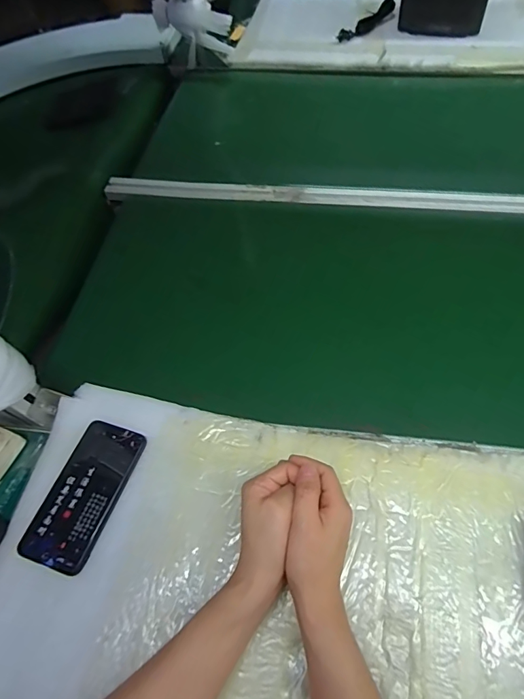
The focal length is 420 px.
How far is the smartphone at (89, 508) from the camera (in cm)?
47.8
